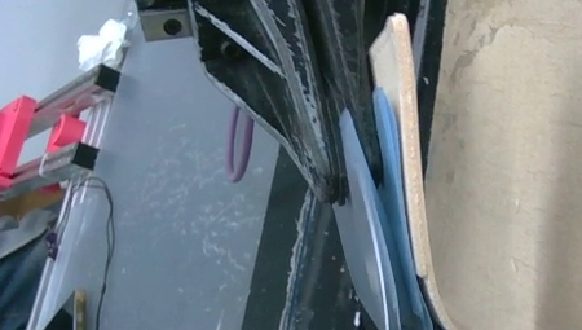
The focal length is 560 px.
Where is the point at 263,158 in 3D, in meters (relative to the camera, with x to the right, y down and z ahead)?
(-0.020, -0.004, 0.455)

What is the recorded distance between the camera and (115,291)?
583mm

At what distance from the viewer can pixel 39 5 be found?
2.381m

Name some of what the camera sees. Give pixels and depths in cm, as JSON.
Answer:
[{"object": "tan cover", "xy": [405, 131], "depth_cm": 12.4}, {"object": "thin grey-blue leaf", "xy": [365, 228], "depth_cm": 13.9}]

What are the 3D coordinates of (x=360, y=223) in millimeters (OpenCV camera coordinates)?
(18, 15, 143)

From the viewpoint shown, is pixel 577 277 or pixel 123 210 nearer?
pixel 577 277

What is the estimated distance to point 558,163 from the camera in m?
0.255

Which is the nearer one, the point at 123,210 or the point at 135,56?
the point at 123,210

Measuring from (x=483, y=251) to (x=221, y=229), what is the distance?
9.74 inches

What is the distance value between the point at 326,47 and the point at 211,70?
60 millimetres

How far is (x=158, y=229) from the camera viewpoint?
55.9 cm

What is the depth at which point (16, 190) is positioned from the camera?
97.5 centimetres

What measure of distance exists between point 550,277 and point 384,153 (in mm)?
146

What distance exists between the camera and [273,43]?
0.511 ft

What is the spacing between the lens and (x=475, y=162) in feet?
0.972

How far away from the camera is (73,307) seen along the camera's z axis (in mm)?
619

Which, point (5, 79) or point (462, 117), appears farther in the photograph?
point (5, 79)

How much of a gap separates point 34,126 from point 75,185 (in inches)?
8.91
